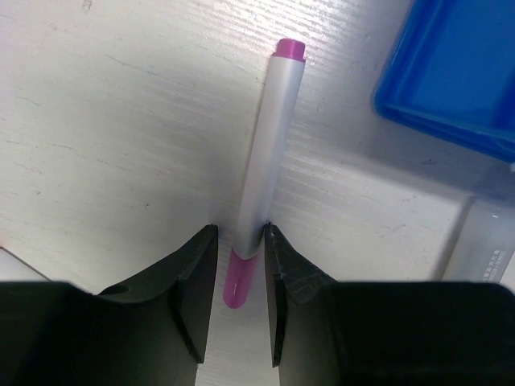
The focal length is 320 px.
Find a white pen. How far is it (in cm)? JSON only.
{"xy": [285, 71], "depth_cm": 12.0}
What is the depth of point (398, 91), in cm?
11.0
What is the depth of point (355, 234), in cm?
14.9
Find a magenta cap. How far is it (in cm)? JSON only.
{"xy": [290, 48], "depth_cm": 11.7}
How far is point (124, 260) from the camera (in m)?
0.155
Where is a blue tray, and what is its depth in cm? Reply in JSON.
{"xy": [447, 84], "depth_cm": 8.5}
